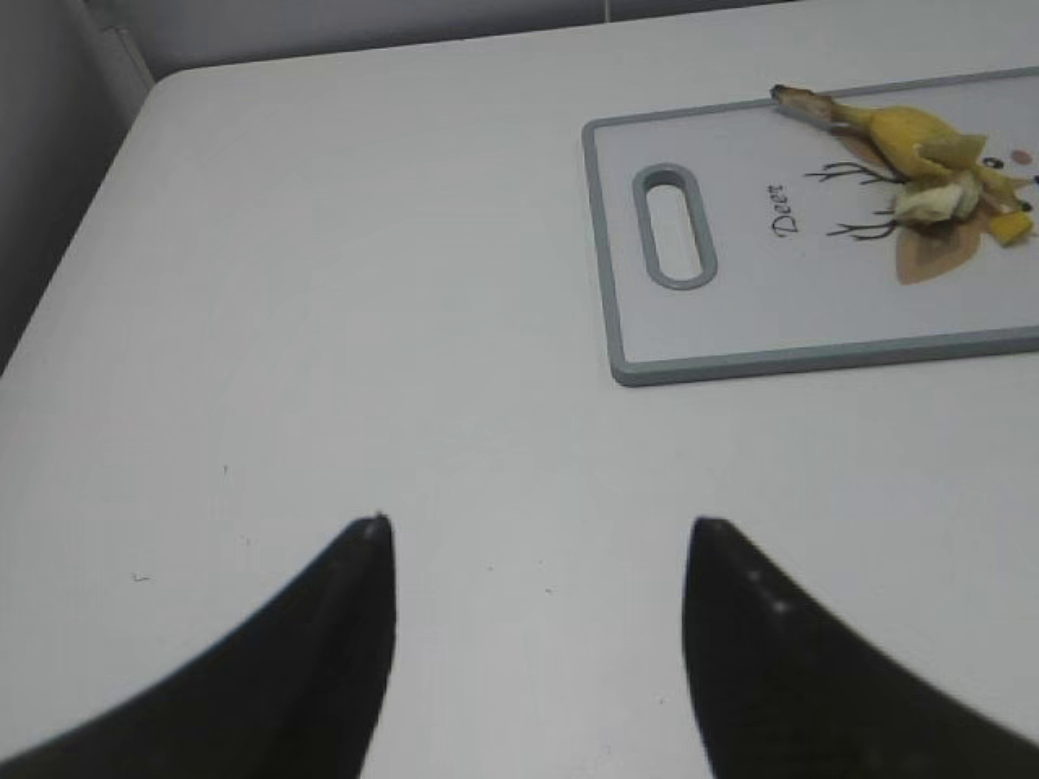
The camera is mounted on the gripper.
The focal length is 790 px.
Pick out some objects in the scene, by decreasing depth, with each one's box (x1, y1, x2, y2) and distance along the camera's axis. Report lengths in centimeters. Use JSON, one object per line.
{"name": "yellow banana peel", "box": [771, 84, 1031, 243], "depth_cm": 44.1}
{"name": "white cutting board", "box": [584, 70, 1039, 385], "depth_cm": 43.2}

